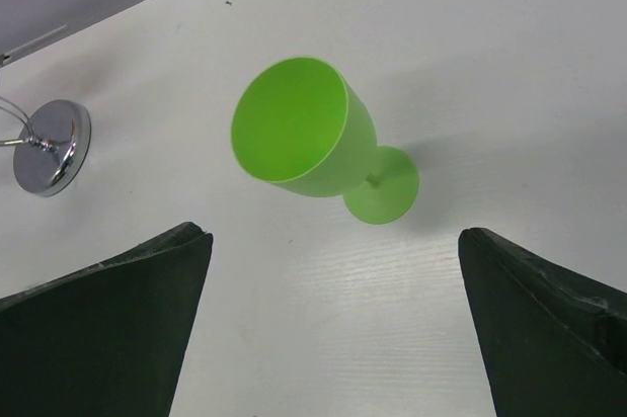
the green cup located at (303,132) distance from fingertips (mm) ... 182
